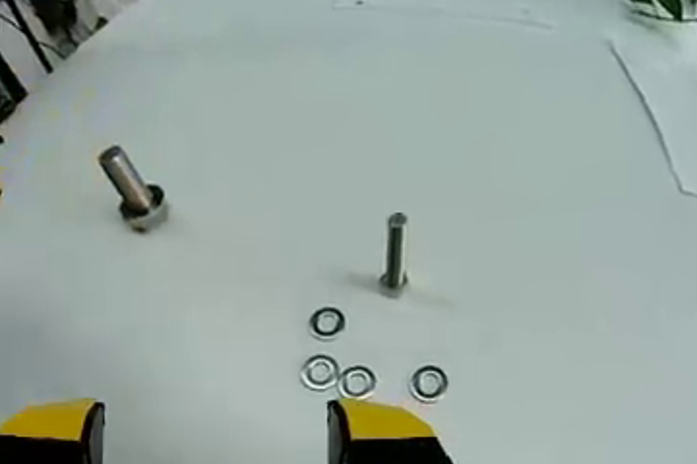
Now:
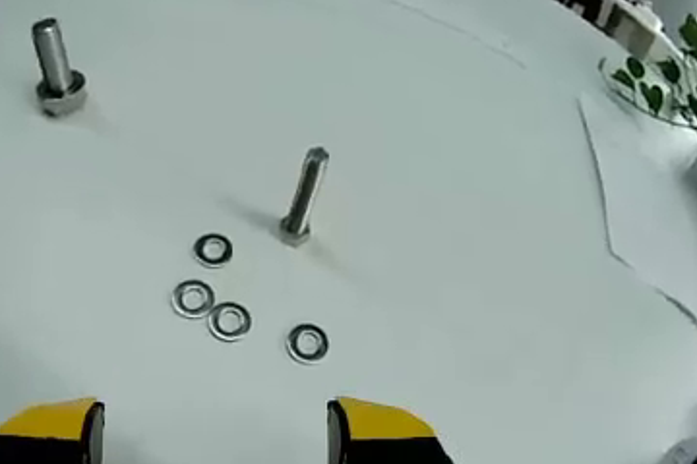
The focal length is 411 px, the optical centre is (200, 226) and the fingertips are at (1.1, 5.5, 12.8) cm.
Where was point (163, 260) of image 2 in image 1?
[283, 343]
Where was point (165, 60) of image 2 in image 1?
[228, 149]
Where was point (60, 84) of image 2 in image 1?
[142, 202]
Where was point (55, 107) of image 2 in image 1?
[142, 223]
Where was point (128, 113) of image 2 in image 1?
[207, 210]
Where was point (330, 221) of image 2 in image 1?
[424, 266]
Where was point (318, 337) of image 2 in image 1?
[437, 375]
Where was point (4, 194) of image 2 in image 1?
[120, 317]
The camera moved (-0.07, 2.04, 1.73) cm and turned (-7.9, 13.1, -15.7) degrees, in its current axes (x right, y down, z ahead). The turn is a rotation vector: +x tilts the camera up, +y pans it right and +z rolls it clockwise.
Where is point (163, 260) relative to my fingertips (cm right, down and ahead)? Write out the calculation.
Match in image 1: (283, 343)
Lens distortion: too large to triangulate
Depth by eye ≈ 20.5 cm
Right of the camera = (x − centre x) × depth ÷ focal length = (163 − 200) × 20.5 ÷ 411 = -1.8 cm
Down from the camera = (y − centre y) × depth ÷ focal length = (260 − 226) × 20.5 ÷ 411 = 1.7 cm
Offset = (right, down, depth) − fingertips = (-1.8, 1.7, 20.5) − (1.1, 5.5, 12.8) = (-2.9, -3.8, 7.7) cm
Between the fingers? no
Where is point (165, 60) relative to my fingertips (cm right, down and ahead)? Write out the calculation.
Match in image 1: (228, 149)
Lens distortion: too large to triangulate
Depth by eye ≈ 30.4 cm
Right of the camera ≈ -2.7 cm
Down from the camera ≈ -13.0 cm
Offset = (right, down, depth) − fingertips = (-2.7, -13.0, 30.4) − (1.1, 5.5, 12.8) = (-3.8, -18.5, 17.6) cm
Between the fingers? no
